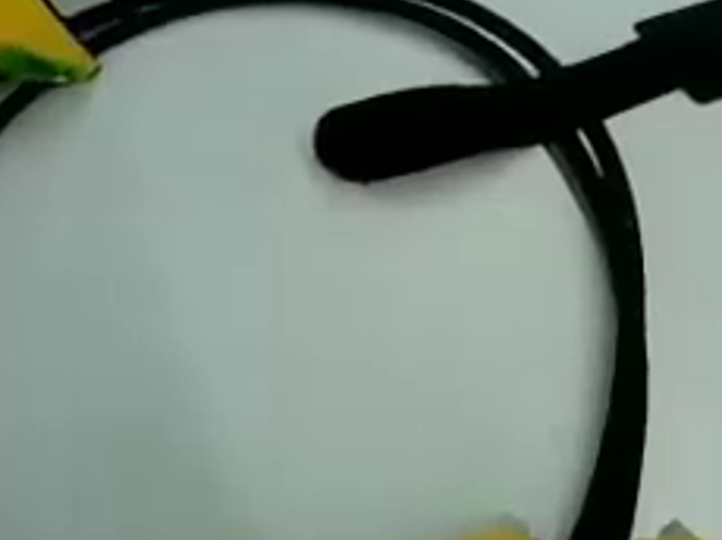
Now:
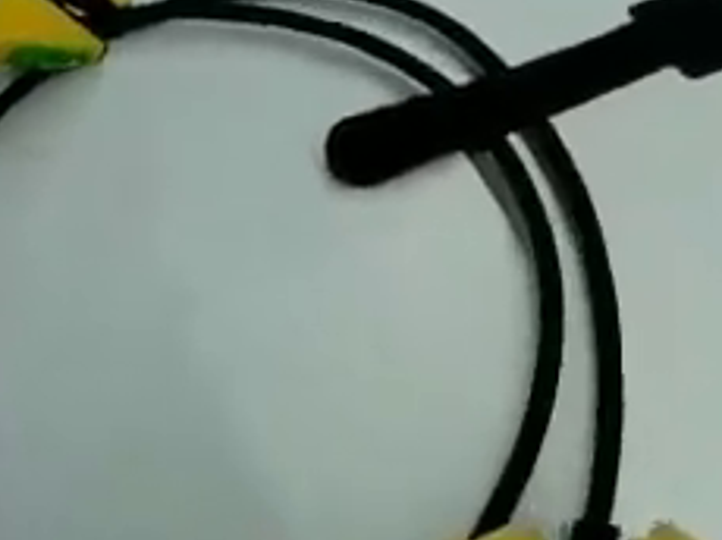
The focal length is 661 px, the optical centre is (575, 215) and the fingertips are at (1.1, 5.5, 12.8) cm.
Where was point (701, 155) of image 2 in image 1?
[712, 174]
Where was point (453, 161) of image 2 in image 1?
[455, 176]
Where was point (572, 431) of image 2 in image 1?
[571, 439]
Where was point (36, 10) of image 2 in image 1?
[24, 9]
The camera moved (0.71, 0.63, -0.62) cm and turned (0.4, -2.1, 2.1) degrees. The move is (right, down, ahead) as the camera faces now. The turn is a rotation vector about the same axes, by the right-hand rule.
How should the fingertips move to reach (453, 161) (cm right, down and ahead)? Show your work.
Match in image 1: (455, 176)
Lens distortion: small
Corrected for the turn = (455, 176) rotated by (-0.4, 2.1, -2.1) degrees = (479, 185)
Shift in x = 479 - 453 = 26 px
Pixels from centre = 479 - 575 = -96 px
Depth = (focal length * move right - pixels from centre * move ahead) / shift = (661 * 0.71 - (-96) * (-0.62)) / 26 = (469.31 - 59.52) / 26 = 409.79 / 26 = 15.8 cm
Right of the camera = (x - centre x) * depth / focal length = (453 - 575) * 15.8 / 661 = -2.9 cm
Down from the camera = (y - centre y) * depth / focal length = (161 - 215) * 15.8 / 661 = -1.3 cm
From the fingertips = (right, down, depth) - fingertips = (-2.9, -1.3, 15.8) - (1.1, 5.5, 12.8) = (-4.0, -6.8, 3.0) cm
Would the fingertips close on that exact spot? no
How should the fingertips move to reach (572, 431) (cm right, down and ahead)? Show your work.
Match in image 1: (571, 439)
Lens distortion: too large to triangulate
Depth by eye ~ 13.6 cm
Right of the camera ~ -0.1 cm
Down from the camera ~ 4.6 cm
From the fingertips = (right, down, depth) - fingertips = (-0.1, 4.6, 13.6) - (1.1, 5.5, 12.8) = (-1.2, -0.9, 0.8) cm
Would the fingertips close on that exact spot? maybe
